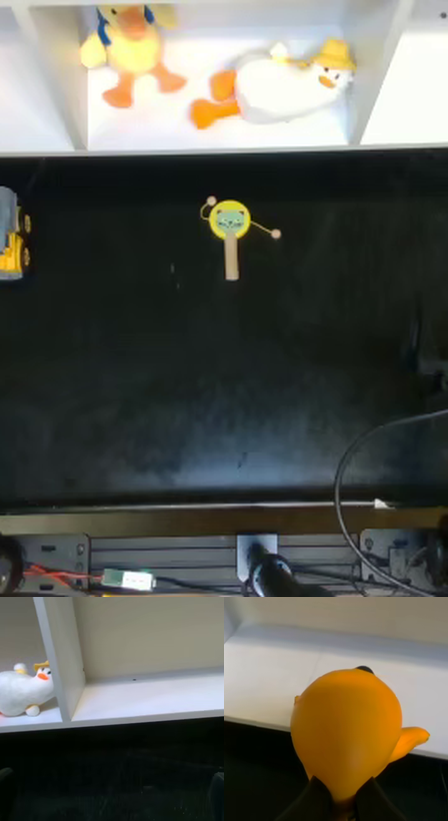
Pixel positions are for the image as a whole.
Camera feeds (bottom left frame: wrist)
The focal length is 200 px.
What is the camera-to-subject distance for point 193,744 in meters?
0.365

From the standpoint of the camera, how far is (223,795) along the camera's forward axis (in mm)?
84

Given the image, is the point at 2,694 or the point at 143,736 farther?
the point at 143,736

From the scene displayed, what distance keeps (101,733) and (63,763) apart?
10.4cm

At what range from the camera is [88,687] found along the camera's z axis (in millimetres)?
434

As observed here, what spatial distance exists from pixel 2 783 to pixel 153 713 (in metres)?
0.252

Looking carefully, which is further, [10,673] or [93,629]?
[93,629]

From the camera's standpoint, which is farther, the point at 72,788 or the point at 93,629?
the point at 93,629

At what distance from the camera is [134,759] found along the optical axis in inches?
13.73

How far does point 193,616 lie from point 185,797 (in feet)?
1.170

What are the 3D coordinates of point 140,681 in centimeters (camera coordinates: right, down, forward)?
(6.1, -6.0, 44.2)

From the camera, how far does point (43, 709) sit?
1.186 feet

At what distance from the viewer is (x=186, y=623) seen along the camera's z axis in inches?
17.01

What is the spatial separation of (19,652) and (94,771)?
0.995 feet

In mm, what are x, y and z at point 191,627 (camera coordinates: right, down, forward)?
(171, -175, 434)

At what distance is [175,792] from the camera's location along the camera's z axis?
0.281m

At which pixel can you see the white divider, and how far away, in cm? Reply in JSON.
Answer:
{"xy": [60, 656], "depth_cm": 29.8}

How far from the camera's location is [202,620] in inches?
16.89
